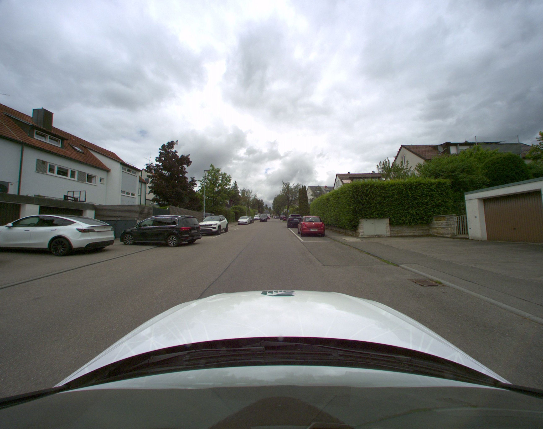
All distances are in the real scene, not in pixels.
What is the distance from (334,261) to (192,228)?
25.2ft

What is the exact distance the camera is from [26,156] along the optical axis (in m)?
15.0

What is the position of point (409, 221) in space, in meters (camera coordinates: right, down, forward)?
(8.95, 0.55, 13.54)

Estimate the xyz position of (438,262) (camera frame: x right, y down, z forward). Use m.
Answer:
(5.05, 1.49, 6.27)

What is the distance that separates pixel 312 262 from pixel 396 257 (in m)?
2.98

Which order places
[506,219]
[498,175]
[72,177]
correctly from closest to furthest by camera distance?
[506,219] → [498,175] → [72,177]

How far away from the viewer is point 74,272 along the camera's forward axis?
609 centimetres

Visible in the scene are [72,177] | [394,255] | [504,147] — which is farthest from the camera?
[504,147]

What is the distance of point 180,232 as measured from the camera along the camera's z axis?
10549mm

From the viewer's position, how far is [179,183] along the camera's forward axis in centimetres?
3043

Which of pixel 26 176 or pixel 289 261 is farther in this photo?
pixel 26 176

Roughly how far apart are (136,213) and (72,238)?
620cm

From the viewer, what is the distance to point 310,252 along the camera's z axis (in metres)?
8.28

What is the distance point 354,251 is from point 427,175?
455 inches

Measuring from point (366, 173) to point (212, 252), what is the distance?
172 feet

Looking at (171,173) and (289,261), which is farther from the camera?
(171,173)

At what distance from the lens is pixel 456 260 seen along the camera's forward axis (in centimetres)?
653

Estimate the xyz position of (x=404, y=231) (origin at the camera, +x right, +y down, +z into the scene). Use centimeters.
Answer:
(875, 125, 1381)

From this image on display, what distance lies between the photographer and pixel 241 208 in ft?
190

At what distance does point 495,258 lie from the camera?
657 centimetres

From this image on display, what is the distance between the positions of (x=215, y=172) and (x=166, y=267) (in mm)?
33403

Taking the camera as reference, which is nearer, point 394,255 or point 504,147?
point 394,255

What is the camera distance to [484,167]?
15395 millimetres
